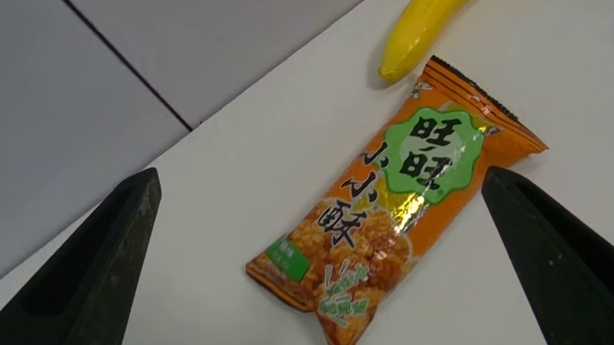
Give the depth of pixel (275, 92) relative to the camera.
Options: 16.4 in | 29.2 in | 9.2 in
16.4 in
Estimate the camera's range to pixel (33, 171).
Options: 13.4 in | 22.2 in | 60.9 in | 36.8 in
13.4 in
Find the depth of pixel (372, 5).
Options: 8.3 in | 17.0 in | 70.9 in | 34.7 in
17.0 in
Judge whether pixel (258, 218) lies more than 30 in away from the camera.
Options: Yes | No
No
